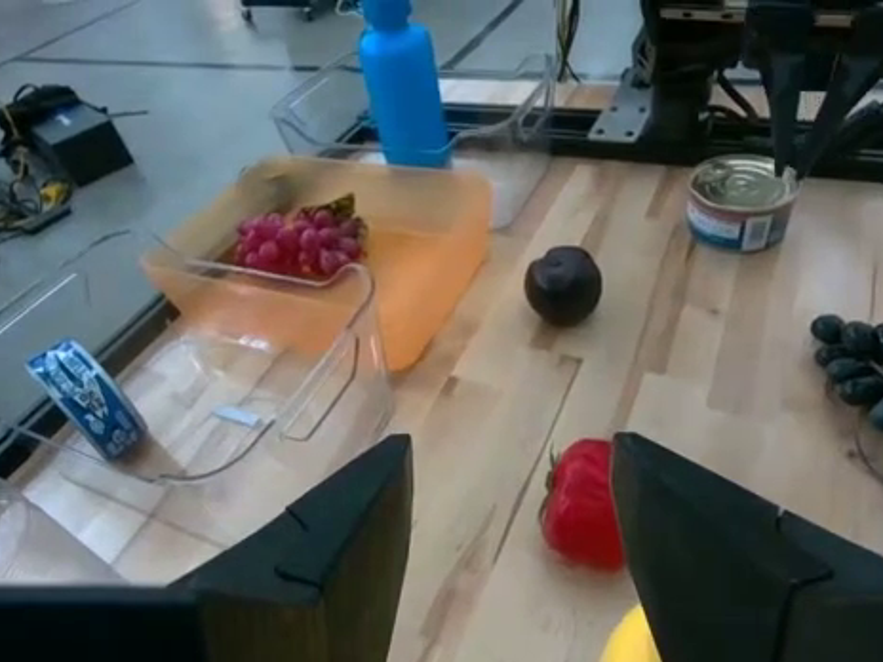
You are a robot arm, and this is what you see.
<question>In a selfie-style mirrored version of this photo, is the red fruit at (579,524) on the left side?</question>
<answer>Yes</answer>
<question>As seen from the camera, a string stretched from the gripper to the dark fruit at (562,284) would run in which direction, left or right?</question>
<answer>Right</answer>
